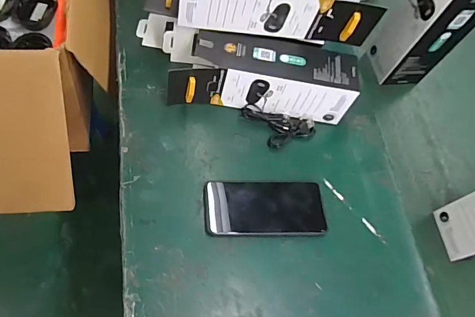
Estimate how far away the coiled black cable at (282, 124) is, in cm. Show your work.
Opposite edges: (240, 115), (314, 133)
True size parallel to the image plane ≈ 11.3 cm
Size in the image = √((314 - 240)² + (133 - 115)²) = 76 px
Focal length ≈ 380 px
Distance from the camera = focal length × true size / size in the image = 380 × 11.3 / 76 = 56.5 cm
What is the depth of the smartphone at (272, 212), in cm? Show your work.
Opposite edges: (204, 209), (323, 209)
True size parallel to the image plane ≈ 16.2 cm
Size in the image = 323 - 204 = 119 px
Distance from the camera = focal length × true size / size in the image = 380 × 16.2 / 119 = 51.7 cm
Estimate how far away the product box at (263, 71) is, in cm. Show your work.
Opposite edges: (168, 71), (359, 95)
True size parallel to the image plane ≈ 28.5 cm
Size in the image = √((359 - 168)² + (95 - 71)²) = 193 px
Distance from the camera = focal length × true size / size in the image = 380 × 28.5 / 193 = 56.1 cm
